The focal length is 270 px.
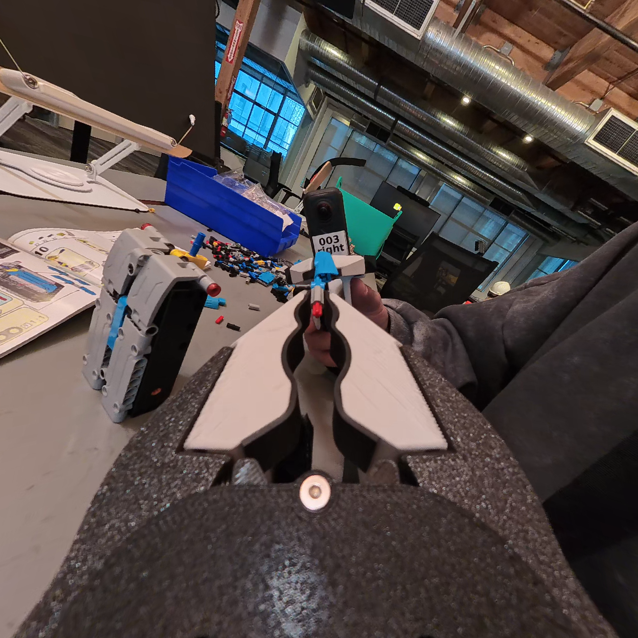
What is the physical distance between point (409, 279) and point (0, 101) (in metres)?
3.880

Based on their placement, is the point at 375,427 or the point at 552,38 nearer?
the point at 375,427

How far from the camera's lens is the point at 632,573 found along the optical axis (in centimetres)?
16.1

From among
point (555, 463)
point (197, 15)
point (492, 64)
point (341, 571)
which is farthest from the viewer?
point (492, 64)

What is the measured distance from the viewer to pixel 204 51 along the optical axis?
0.503 meters

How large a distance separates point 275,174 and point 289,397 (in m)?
3.581

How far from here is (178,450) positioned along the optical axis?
6.2cm

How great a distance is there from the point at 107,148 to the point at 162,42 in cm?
424.9

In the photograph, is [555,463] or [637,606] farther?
[555,463]

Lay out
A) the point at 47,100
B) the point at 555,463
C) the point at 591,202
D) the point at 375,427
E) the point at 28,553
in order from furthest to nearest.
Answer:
the point at 591,202 > the point at 47,100 > the point at 555,463 > the point at 28,553 > the point at 375,427

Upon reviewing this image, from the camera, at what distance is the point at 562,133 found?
2921 mm

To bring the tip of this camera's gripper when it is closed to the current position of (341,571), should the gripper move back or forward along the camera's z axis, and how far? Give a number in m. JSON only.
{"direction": "back", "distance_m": 0.111}

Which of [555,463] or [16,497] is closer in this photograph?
[16,497]

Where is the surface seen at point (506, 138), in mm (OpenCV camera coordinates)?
(2975, -2870, 4253)

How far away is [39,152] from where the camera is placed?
7.209 feet

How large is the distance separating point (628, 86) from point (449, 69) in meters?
1.944

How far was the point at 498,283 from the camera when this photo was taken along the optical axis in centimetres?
351.2

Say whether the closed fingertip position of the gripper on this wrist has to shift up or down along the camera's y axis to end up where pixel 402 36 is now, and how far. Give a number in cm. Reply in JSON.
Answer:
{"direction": "up", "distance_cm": 293.5}

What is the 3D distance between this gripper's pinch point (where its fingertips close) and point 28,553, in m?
0.175

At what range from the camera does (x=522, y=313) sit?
0.335m

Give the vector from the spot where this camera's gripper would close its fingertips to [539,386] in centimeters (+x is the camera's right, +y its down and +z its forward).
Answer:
(21.8, 8.2, 11.2)

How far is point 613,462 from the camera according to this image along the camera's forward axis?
7.50 inches

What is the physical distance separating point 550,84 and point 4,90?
15.389 feet

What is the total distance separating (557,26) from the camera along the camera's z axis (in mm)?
2767

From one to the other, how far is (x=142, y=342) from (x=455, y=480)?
0.537 feet

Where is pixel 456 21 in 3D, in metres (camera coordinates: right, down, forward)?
(1.480, -3.193, 2.876)

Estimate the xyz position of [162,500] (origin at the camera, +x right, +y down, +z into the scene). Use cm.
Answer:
(-3.1, 3.6, 5.4)
